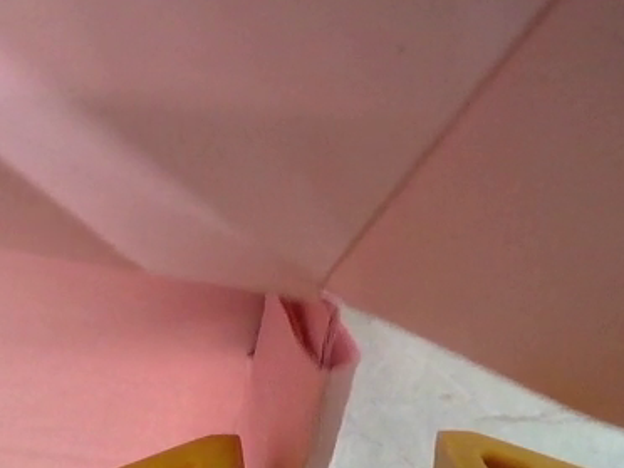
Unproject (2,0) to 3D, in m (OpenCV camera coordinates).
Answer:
(-0.049, -0.037, 0.105)

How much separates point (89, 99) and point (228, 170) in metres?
0.026

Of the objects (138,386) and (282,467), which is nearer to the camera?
(282,467)

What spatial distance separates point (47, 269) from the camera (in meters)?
0.115

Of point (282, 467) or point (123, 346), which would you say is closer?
point (282, 467)

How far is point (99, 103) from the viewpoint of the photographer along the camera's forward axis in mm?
110

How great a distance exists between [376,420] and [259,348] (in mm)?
29

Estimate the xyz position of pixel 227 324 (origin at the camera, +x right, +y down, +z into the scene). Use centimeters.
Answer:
(-1.5, 1.7, 12.2)

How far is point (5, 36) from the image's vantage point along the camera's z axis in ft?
0.349

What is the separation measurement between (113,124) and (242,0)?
0.099 feet

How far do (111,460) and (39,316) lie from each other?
31 millimetres

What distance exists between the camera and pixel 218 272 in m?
0.119

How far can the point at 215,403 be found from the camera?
0.125 metres

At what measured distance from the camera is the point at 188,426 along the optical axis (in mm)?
125

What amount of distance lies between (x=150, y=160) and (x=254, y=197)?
1.9cm

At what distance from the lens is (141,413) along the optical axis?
0.405ft

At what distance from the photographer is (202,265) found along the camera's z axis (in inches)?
4.66

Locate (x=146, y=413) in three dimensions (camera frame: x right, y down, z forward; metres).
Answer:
(-0.031, 0.033, 0.124)

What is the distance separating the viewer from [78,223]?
0.114m

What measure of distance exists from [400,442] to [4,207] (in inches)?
3.39
